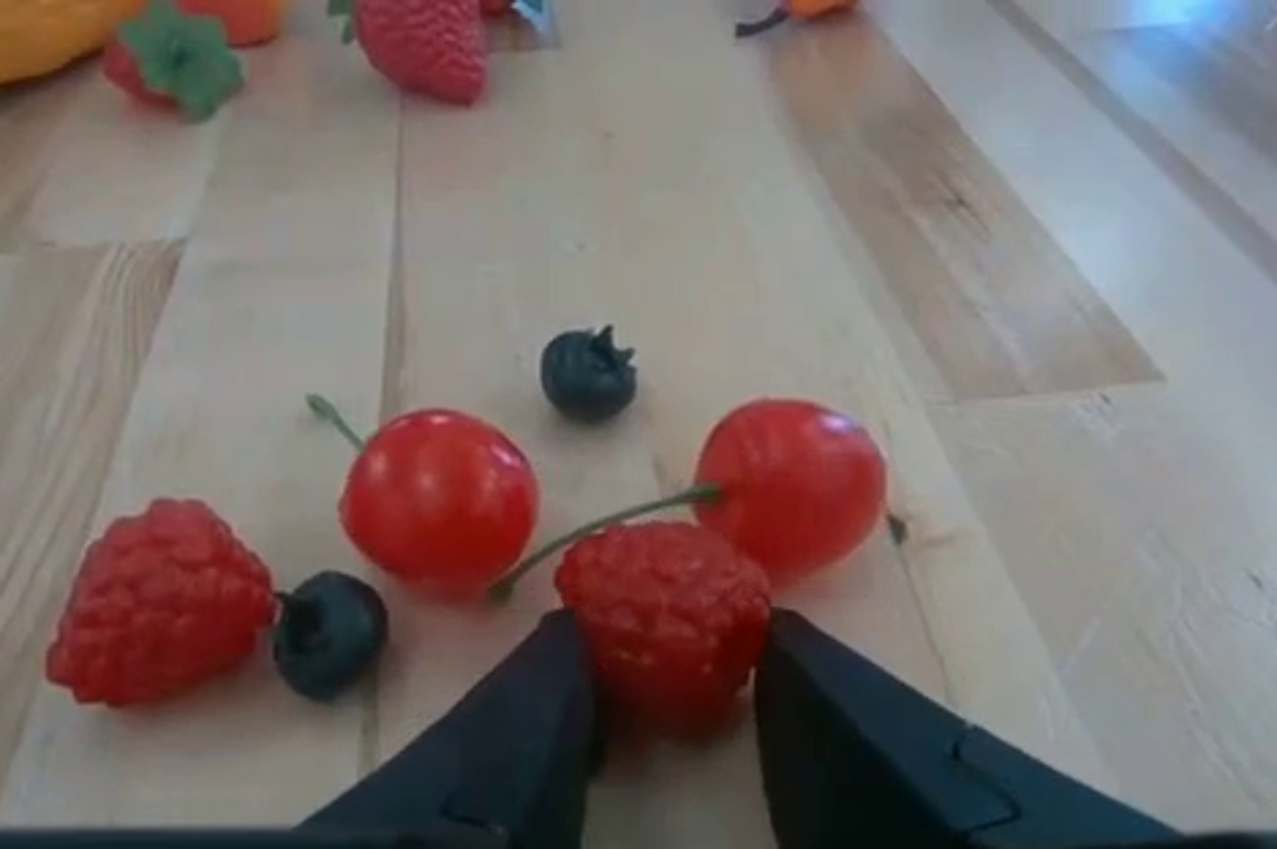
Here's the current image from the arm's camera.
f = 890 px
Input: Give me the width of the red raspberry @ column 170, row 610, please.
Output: 1.0 inches
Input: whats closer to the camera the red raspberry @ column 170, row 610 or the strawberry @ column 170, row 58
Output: the red raspberry
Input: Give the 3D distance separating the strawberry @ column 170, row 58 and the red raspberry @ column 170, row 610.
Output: 6.8 inches
